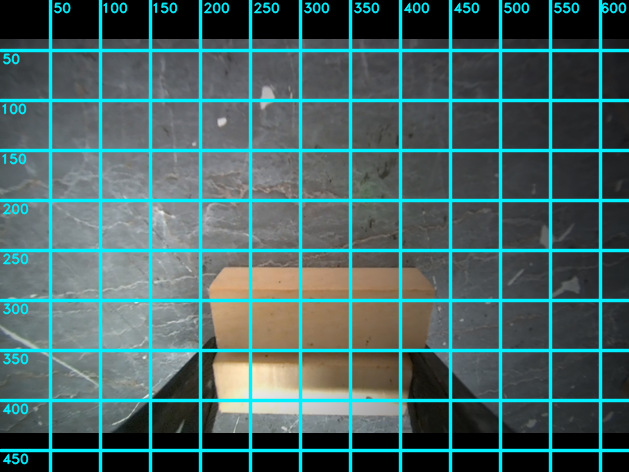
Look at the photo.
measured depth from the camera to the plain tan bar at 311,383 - 80 mm.
